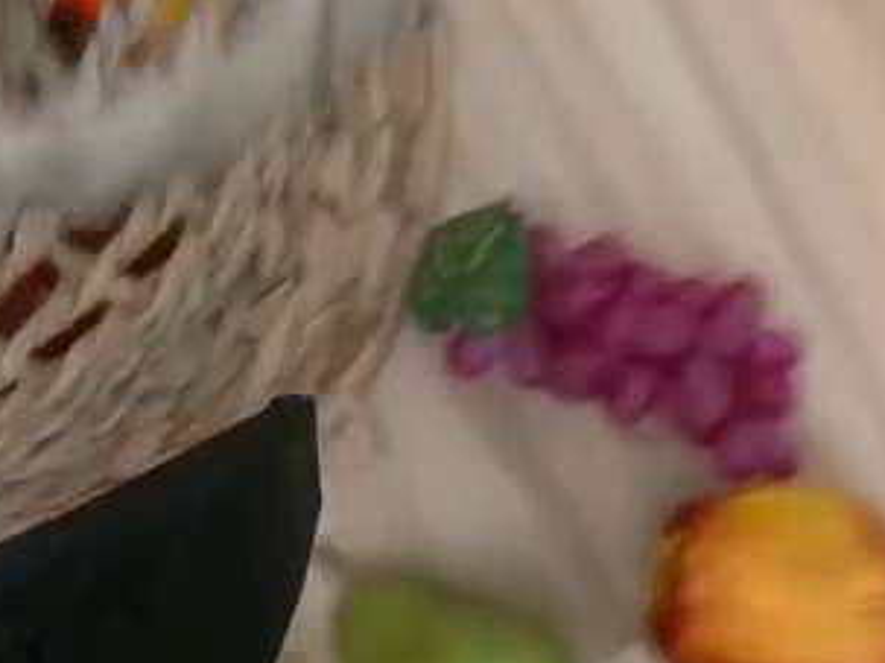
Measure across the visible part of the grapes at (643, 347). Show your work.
Actual span ≈ 5.3 cm
Edge pixels: (616, 418), (674, 268)
Apparent span = √((674 − 616)² + (418 − 268)²) = 161 px
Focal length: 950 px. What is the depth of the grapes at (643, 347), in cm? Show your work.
Distance = focal length × actual span / apparent span = 950 × 5.3 / 161 = 31.3 cm
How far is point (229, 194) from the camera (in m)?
0.334
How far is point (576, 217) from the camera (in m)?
0.353
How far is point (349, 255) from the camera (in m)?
0.339
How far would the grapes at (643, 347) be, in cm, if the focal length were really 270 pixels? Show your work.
Distance = focal length × actual span / apparent span = 270 × 5.3 / 161 = 8.9 cm
